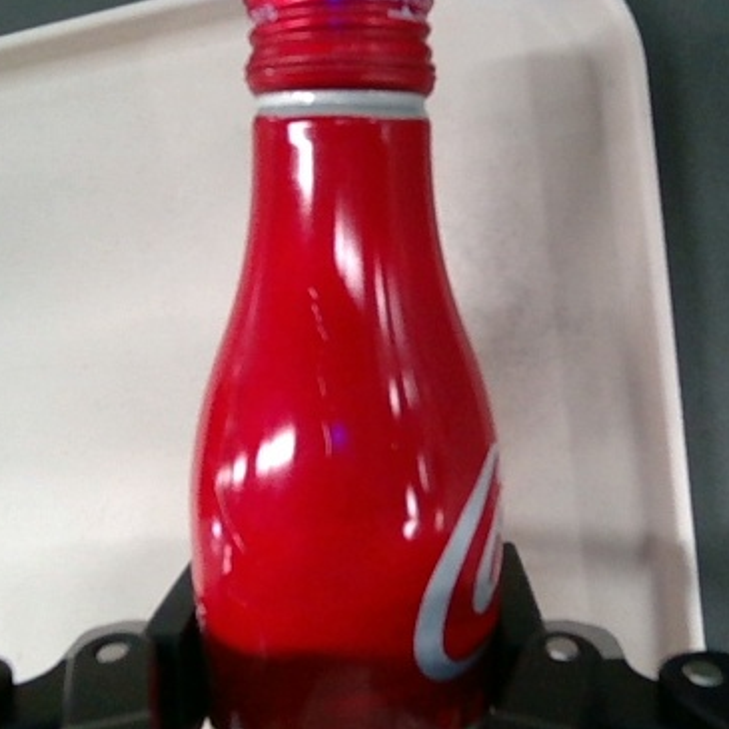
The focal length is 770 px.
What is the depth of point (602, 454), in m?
0.19
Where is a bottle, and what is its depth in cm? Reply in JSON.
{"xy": [344, 486], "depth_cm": 11.0}
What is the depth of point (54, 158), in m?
0.22
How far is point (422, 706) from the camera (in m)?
0.12
